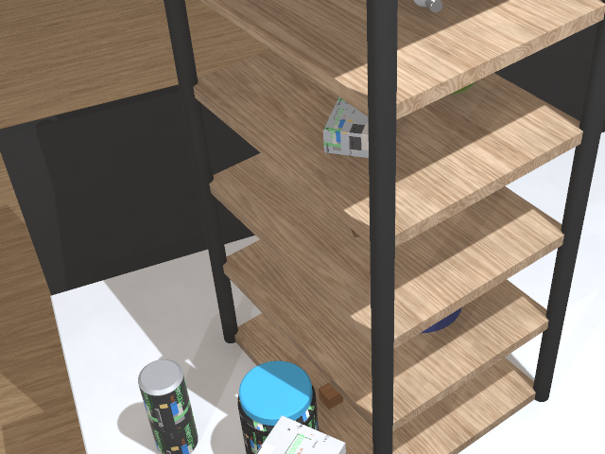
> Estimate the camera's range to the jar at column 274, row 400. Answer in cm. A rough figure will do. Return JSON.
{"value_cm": 98}
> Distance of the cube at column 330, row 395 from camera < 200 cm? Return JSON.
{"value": true}
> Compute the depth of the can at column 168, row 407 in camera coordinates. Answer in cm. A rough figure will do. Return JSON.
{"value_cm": 103}
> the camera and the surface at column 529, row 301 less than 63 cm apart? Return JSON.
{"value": false}
